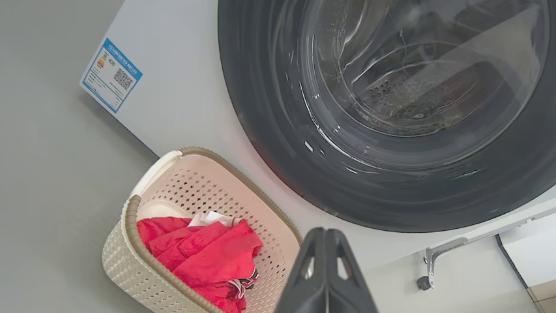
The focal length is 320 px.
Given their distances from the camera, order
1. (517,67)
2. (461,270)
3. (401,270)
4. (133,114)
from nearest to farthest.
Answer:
(517,67)
(133,114)
(401,270)
(461,270)

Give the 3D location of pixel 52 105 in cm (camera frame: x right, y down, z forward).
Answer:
(-32.2, -7.3, 50.3)

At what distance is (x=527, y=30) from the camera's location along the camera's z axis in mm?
315

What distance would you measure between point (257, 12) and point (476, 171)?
0.315 meters

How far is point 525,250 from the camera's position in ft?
8.589

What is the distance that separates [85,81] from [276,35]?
314mm

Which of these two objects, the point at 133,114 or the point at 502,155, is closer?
the point at 502,155

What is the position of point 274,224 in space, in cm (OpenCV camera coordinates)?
(-0.5, 11.2, 52.4)

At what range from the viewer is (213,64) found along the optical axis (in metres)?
0.434

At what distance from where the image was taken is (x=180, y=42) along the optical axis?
43.4 cm

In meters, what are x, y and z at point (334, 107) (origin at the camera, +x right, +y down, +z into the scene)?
(0.079, -0.066, 0.441)

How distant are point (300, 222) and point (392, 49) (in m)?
0.294

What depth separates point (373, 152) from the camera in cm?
42.9

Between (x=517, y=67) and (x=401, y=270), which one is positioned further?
(x=401, y=270)

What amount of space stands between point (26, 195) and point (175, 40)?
26.1 centimetres

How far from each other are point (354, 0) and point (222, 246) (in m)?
0.356

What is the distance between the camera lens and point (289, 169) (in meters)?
0.430

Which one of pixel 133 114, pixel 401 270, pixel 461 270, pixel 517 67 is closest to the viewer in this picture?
pixel 517 67

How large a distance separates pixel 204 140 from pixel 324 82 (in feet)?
0.646

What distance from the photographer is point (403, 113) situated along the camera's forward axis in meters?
0.426

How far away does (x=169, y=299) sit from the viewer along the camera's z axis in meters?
0.348

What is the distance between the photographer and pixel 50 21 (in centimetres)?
57.7

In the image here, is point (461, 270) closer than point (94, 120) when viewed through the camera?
No
